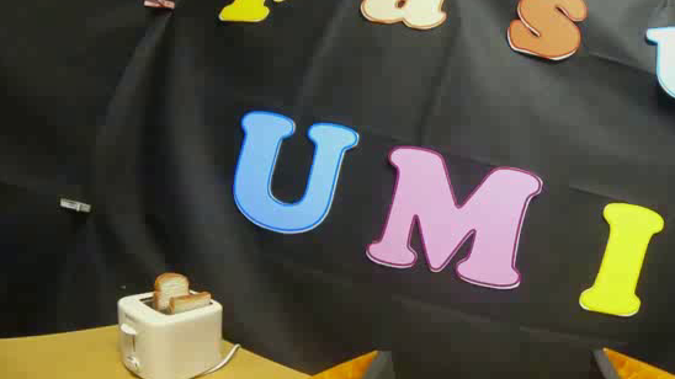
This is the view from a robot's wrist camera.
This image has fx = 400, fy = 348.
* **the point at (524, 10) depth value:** 34.6 in
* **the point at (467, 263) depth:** 32.5 in
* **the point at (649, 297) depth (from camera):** 26.8 in
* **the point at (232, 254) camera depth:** 39.7 in
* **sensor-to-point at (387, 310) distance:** 34.1 in
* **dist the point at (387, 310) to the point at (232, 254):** 16.7 in
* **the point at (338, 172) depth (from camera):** 37.3 in
